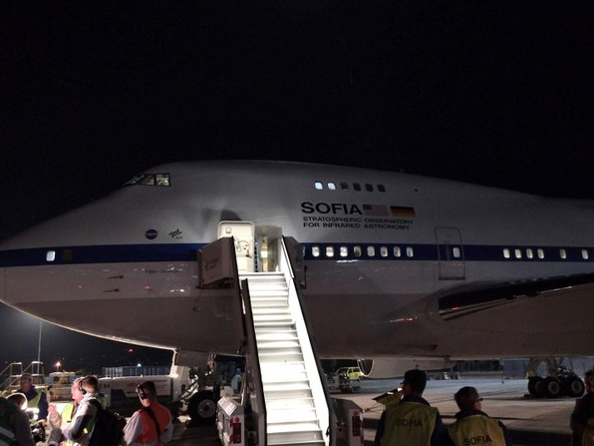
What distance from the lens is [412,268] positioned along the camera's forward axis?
1122cm

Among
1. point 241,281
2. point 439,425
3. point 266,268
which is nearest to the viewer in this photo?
point 439,425

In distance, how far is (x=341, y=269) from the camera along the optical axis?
10.9 metres

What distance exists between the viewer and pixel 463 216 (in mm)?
12077

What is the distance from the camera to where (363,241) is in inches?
438

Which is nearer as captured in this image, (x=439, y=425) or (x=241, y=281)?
(x=439, y=425)

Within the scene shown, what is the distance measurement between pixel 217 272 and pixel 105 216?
2495mm

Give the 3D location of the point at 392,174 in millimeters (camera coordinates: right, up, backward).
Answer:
(1824, 935, -12459)

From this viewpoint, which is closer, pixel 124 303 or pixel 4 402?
pixel 4 402

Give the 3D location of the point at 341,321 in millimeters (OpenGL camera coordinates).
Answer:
(739, -1641, -10845)

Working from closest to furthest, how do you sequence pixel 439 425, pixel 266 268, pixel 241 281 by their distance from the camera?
1. pixel 439 425
2. pixel 241 281
3. pixel 266 268

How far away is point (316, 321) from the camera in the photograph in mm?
10737

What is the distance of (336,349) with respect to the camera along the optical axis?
36.9ft

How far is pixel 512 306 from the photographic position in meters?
10.6

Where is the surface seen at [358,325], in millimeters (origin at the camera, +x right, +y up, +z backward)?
(1030, -1724, -10942)

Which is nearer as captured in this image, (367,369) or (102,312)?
(102,312)

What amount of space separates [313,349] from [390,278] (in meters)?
3.53

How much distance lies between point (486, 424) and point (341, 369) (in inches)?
1284

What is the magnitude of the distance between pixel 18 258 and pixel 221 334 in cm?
337

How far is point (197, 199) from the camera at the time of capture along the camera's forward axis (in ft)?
35.8

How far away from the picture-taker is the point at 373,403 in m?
19.4

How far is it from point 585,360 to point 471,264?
24.0 m

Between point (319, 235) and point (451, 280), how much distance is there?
253cm
